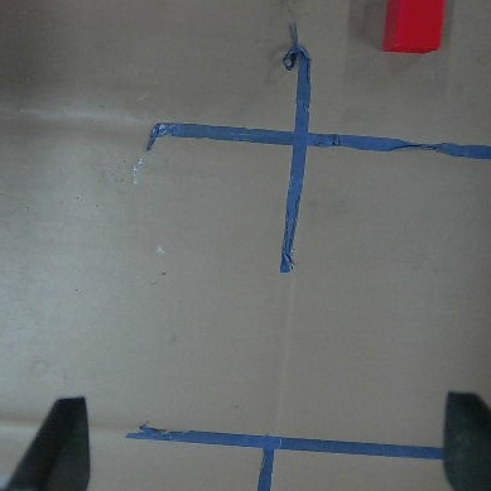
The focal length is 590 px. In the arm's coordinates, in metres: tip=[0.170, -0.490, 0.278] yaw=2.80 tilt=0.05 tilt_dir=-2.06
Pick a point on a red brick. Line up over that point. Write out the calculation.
Red brick: pixel (414, 9)
Spot straight below the gripper: (234, 249)
Offset right in the picture ≈ 0.124 m
Offset up in the picture ≈ 0.166 m
Picture right, in the arm's axes = (cos(yaw), sin(yaw)) = (cos(2.80), sin(2.80)) = (-0.942, 0.335)
Picture up, in the arm's axes = (-sin(yaw), cos(yaw)) = (-0.335, -0.942)
Move = offset right × picture right + offset up × picture up = 0.124 × (-0.942, 0.335) + 0.166 × (-0.335, -0.942) = (-0.172, -0.115) m
Goal = tip + move = (0.170, -0.490) + (-0.172, -0.115) = (-0.002, -0.605) m
Length of the move = √((-0.172)² + (-0.115)²) = 0.207 m
Lined up to begin with (within 0.02 m)? 0.207 ≥ 0.02, so no
